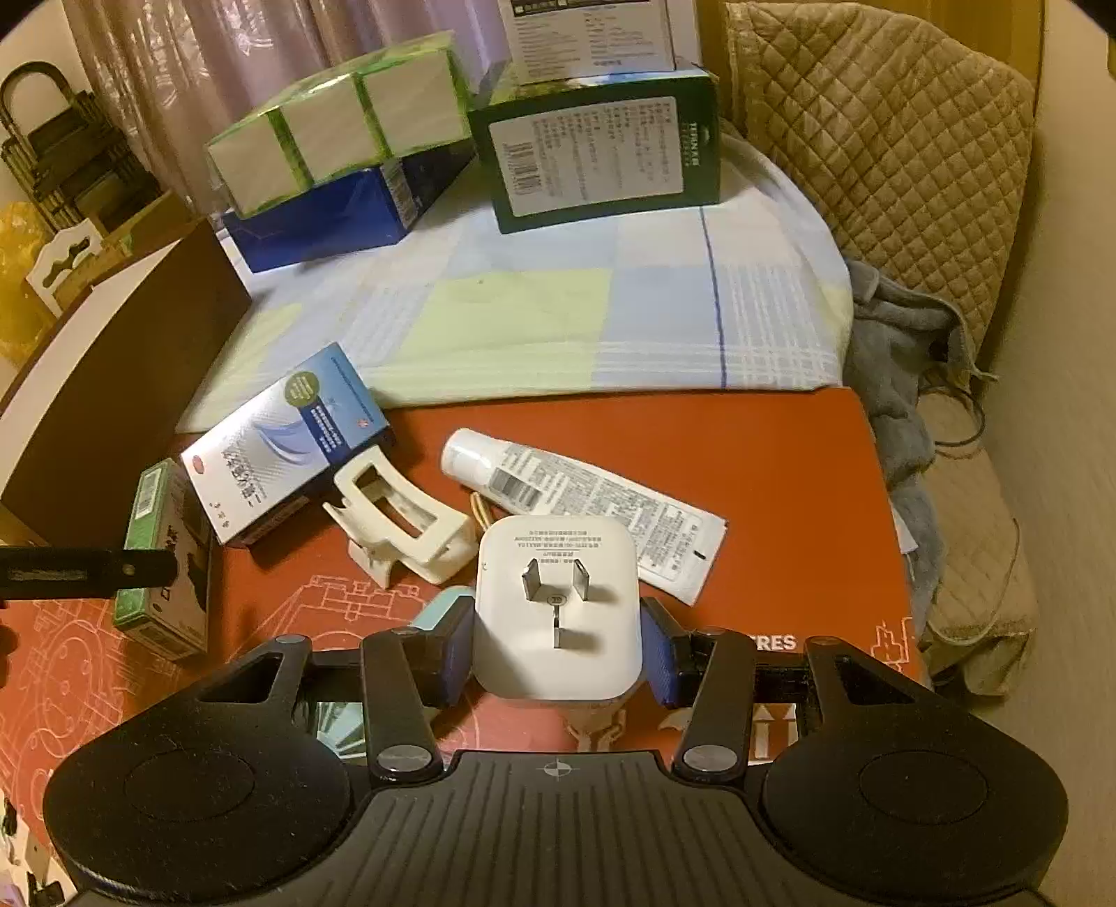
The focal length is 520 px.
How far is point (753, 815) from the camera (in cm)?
4.8
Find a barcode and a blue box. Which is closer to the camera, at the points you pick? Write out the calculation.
Barcode: at (506, 483), depth ≈ 24.8 cm
Blue box: at (366, 209), depth ≈ 43.5 cm
Comparison: 24.8 < 43.5
Answer: barcode
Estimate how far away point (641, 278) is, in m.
0.35
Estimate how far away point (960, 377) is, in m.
0.60
